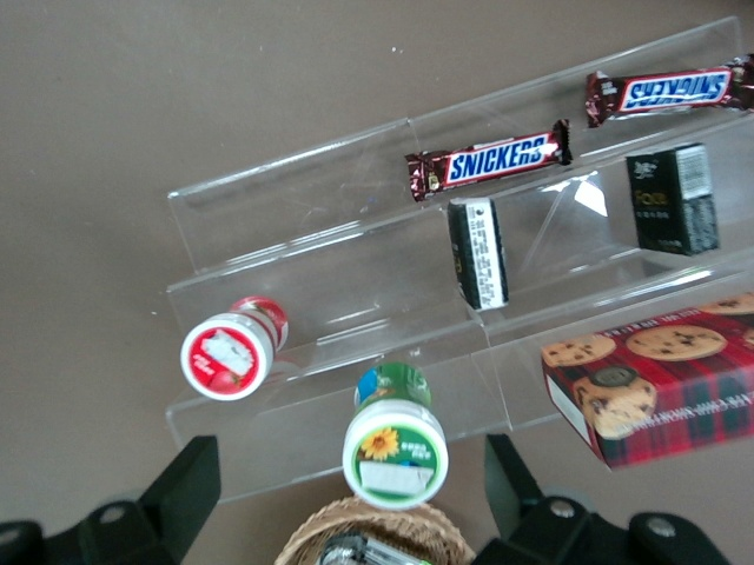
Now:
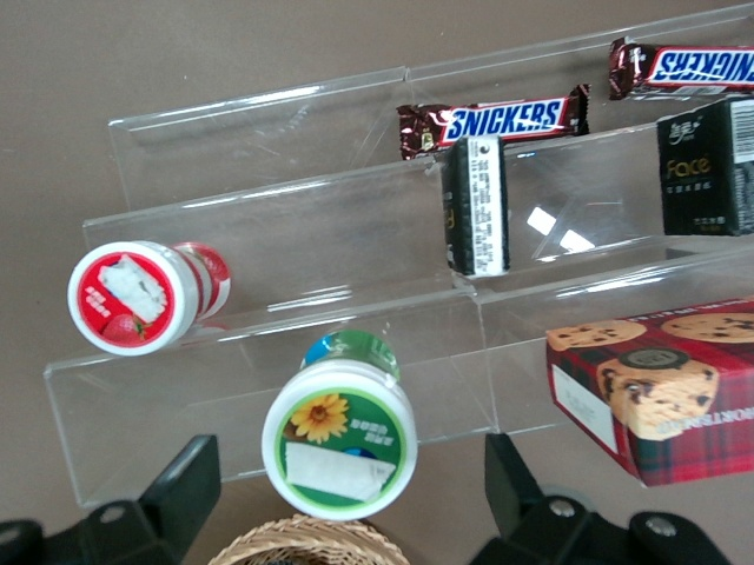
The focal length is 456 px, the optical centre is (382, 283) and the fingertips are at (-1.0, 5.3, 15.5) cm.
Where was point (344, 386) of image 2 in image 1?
[394, 422]
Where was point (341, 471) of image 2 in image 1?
[398, 477]
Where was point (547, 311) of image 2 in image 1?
[542, 328]
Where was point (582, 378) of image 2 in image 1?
[565, 390]
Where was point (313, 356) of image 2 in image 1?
[365, 388]
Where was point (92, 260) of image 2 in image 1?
[195, 335]
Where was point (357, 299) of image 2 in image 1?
[390, 329]
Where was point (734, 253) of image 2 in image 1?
[689, 270]
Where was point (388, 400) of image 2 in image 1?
[424, 428]
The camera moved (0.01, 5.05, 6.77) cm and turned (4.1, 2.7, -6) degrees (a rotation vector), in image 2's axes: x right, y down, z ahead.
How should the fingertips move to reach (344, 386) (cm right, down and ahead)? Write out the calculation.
Same point in image 1: (394, 422)
Lens distortion: small
Corrected for the turn = (394, 422) rotated by (-4.1, -2.7, 6) degrees = (356, 458)
Shift in y = 458 - 386 = 72 px
Pixels from centre = 458 - 283 = 175 px
Depth = (focal length * move down - pixels from centre * move ahead) / shift = (456 * 5.05 - 175 * 6.77) / 72 = (2302.8 - 1184.75) / 72 = 1118.05 / 72 = 15.5 cm
Right of the camera = (x - centre x) * depth / focal length = (344 - 382) * 15.5 / 456 = -1.3 cm
Down from the camera = (y - centre y) * depth / focal length = (386 - 283) * 15.5 / 456 = 3.5 cm
Offset = (right, down, depth) - fingertips = (-1.3, 3.5, 15.5) - (-1.0, 5.3, 15.5) = (-0.3, -1.8, 0.0) cm
Would the fingertips close on that exact spot? maybe
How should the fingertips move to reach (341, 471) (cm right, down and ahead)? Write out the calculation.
Same point in image 1: (398, 477)
Lens distortion: small
Corrected for the turn = (398, 477) rotated by (-4.1, -2.7, 6) degrees = (354, 516)
Shift in y = 516 - 471 = 45 px
Pixels from centre = 516 - 283 = 233 px
Depth = (focal length * move down - pixels from centre * move ahead) / shift = (456 * 5.05 - 233 * 6.77) / 45 = (2302.8 - 1577.41) / 45 = 725.39 / 45 = 16.1 cm
Right of the camera = (x - centre x) * depth / focal length = (341 - 382) * 16.1 / 456 = -1.4 cm
Down from the camera = (y - centre y) * depth / focal length = (471 - 283) * 16.1 / 456 = 6.6 cm
Offset = (right, down, depth) - fingertips = (-1.4, 6.6, 16.1) - (-1.0, 5.3, 15.5) = (-0.4, 1.3, 0.6) cm
Would the fingertips close on that exact spot? maybe
